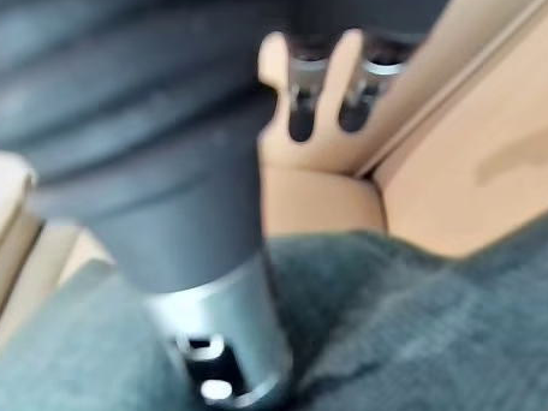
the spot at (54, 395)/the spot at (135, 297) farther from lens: The spot at (135, 297)
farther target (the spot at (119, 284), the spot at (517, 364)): The spot at (119, 284)
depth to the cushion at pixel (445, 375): 77 mm
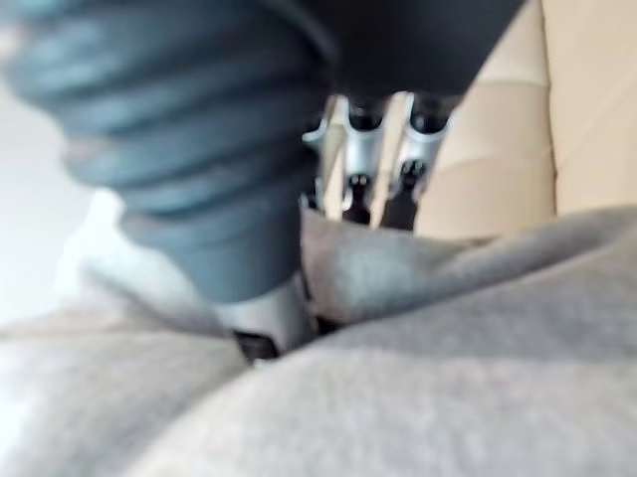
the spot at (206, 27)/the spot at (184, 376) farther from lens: The spot at (184, 376)
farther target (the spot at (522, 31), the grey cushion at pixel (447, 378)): The spot at (522, 31)
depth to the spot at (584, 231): 72 mm
